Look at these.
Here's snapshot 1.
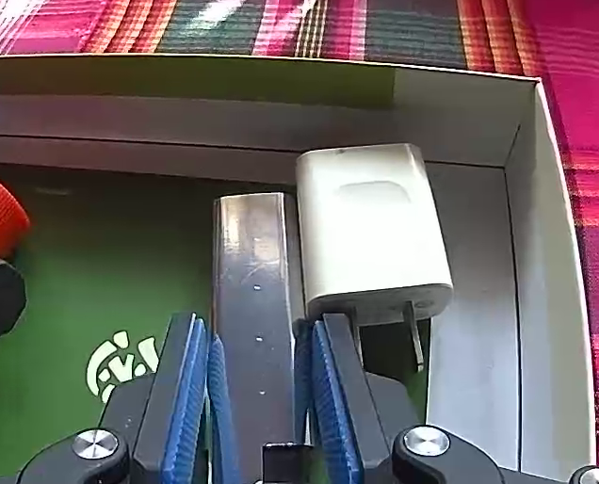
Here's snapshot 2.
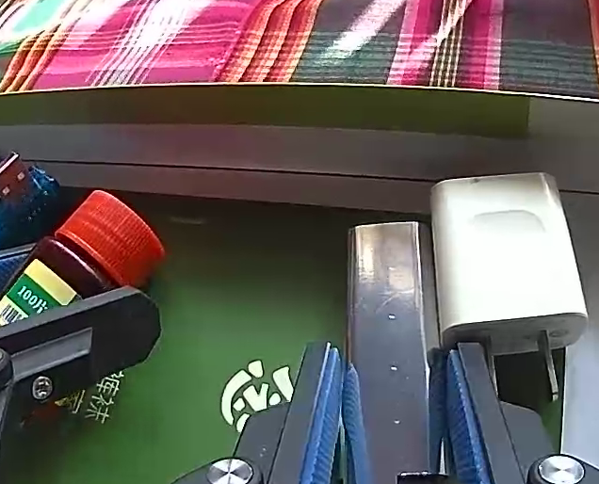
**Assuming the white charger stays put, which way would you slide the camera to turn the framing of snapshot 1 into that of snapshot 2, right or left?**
left

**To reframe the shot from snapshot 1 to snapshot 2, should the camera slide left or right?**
left

